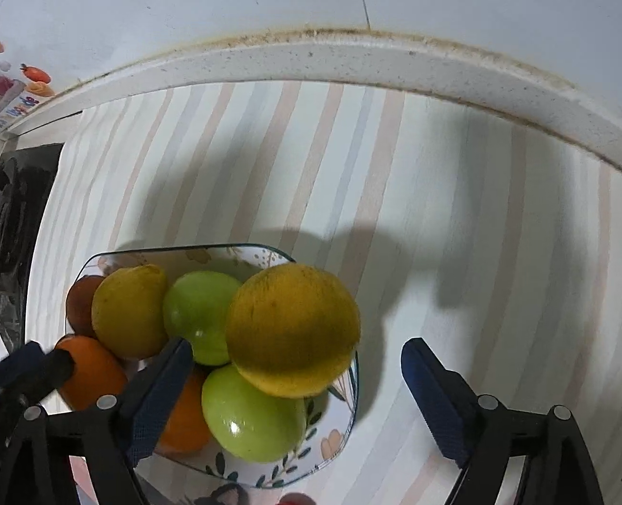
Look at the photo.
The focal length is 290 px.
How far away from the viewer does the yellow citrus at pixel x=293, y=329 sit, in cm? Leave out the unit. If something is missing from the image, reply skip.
10.4
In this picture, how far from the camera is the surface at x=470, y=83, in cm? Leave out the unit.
15.1
